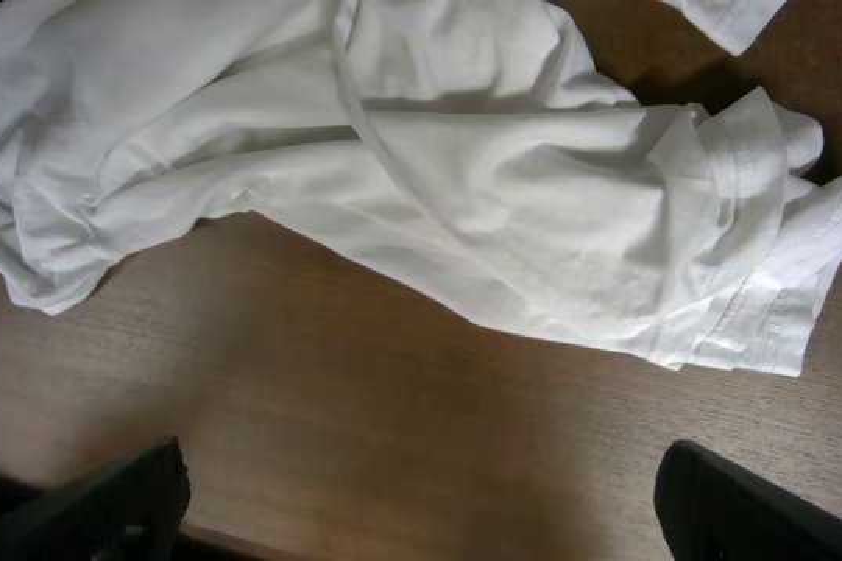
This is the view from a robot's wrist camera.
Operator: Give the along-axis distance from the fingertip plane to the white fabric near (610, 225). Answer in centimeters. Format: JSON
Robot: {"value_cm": 19.5}
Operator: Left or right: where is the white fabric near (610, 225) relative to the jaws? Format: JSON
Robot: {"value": "right"}
